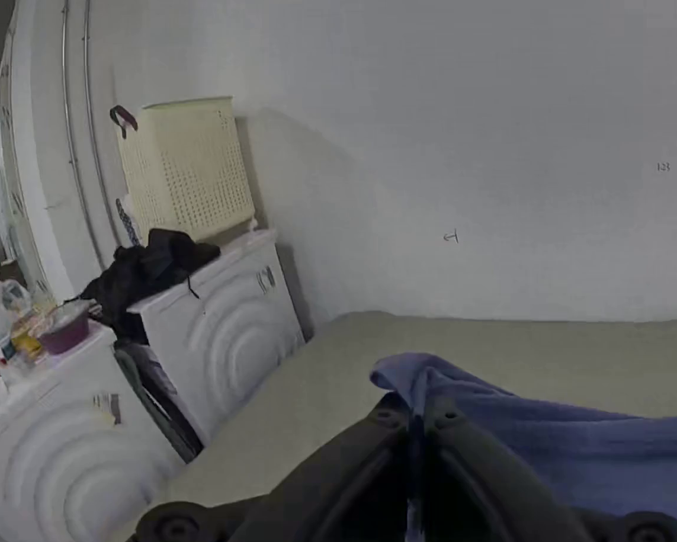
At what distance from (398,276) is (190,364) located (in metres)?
0.713

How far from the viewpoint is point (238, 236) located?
1.181 m

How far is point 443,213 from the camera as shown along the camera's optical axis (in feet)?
3.163

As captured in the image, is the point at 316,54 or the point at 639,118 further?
the point at 316,54

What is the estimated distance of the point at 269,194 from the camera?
128.3 cm

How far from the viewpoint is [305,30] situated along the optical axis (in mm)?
932

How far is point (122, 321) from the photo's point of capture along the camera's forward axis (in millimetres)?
784

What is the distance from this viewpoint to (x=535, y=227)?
32.78 inches

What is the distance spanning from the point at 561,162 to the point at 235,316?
1.042 m

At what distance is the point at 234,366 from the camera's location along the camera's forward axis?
3.262ft

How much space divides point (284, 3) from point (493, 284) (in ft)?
3.920

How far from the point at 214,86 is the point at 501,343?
1423 millimetres

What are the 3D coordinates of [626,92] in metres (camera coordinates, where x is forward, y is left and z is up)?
(0.550, -0.708, 0.467)

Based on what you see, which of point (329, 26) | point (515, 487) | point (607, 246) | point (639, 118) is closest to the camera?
point (515, 487)

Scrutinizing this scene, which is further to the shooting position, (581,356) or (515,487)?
(581,356)

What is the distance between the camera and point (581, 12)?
52.2cm

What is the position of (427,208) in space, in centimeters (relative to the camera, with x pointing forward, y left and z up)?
(98.3, -26.8, 19.0)

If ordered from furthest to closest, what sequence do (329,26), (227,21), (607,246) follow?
(227,21)
(329,26)
(607,246)

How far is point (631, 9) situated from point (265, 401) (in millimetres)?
1439

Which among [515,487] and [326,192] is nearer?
[515,487]

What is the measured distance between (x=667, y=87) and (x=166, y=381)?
1.535 metres

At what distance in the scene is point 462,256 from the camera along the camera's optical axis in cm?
98.6

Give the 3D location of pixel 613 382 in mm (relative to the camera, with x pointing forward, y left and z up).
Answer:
(571, -620, -278)
